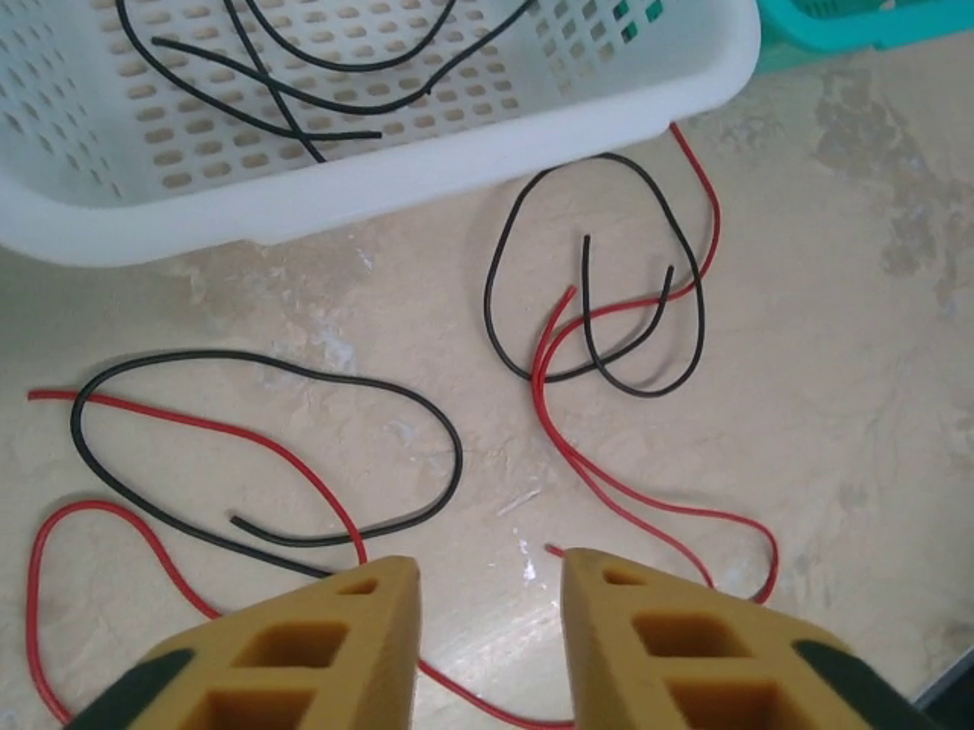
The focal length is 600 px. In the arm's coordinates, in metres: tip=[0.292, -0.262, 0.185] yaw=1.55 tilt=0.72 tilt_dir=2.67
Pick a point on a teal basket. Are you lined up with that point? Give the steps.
Teal basket: pixel (807, 31)
Spot straight below the gripper: (340, 510)
Error right in the image ≈ 0.155 m
Error up in the image ≈ 0.187 m
Image right, in the arm's axes = (cos(yaw), sin(yaw)) = (cos(1.55), sin(1.55)) = (0.021, 1.000)
Image up, in the arm's axes = (-sin(yaw), cos(yaw)) = (-1.000, 0.021)
Move = error right × image right + error up × image up = 0.155 × (0.021, 1.000) + 0.187 × (-1.000, 0.021) = (-0.184, 0.159) m
Target = tip + move = (0.292, -0.262) + (-0.184, 0.159) = (0.108, -0.103) m
Length of the move = √((-0.184)² + 0.159²) = 0.243 m
Lined up (within 0.02 m)? 0.243 ≥ 0.02, so no
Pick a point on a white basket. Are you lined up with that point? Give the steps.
White basket: pixel (124, 171)
Spot straight below the gripper: (340, 510)
Error right in the image ≈ -0.091 m
Error up in the image ≈ 0.128 m
Image right, in the arm's axes = (cos(yaw), sin(yaw)) = (cos(1.55), sin(1.55)) = (0.021, 1.000)
Image up, in the arm's axes = (-sin(yaw), cos(yaw)) = (-1.000, 0.021)
Move = error right × image right + error up × image up = -0.091 × (0.021, 1.000) + 0.128 × (-1.000, 0.021) = (-0.130, -0.088) m
Target = tip + move = (0.292, -0.262) + (-0.130, -0.088) = (0.162, -0.350) m
Length of the move = √((-0.130)² + (-0.088)²) = 0.157 m
Lined up (within 0.02 m)? 0.157 ≥ 0.02, so no
